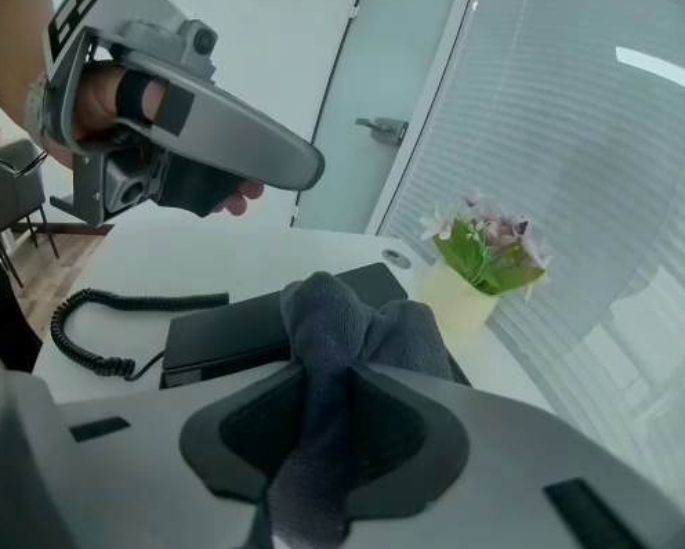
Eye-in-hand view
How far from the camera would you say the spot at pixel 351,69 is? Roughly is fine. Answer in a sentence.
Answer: The range from the camera to the spot at pixel 351,69 is 0.78 metres.
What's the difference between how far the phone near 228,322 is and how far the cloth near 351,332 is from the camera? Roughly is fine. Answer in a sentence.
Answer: Seen from the camera, the phone near 228,322 lies further off than the cloth near 351,332 by about 0.03 metres.
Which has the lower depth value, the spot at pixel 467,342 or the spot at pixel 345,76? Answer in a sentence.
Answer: When the spot at pixel 467,342 and the spot at pixel 345,76 are compared by distance to the camera, the closer is the spot at pixel 467,342.
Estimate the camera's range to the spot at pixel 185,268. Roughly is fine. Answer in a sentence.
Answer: In this image, the depth of the spot at pixel 185,268 is roughly 0.22 metres.
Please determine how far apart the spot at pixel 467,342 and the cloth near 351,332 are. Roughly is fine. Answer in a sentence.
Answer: In the real scene, the spot at pixel 467,342 and the cloth near 351,332 are separated by 0.28 metres, point to point.
